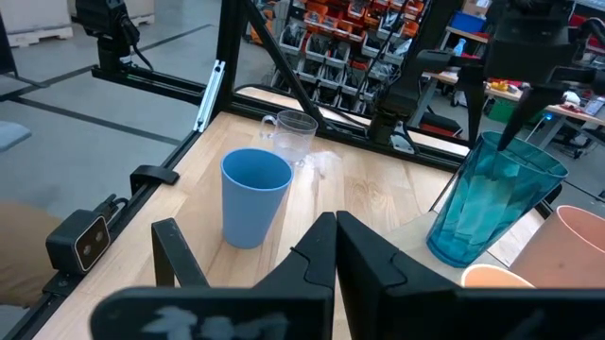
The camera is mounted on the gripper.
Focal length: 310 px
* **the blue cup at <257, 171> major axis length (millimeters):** 119
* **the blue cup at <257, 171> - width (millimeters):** 67
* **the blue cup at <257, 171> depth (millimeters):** 385
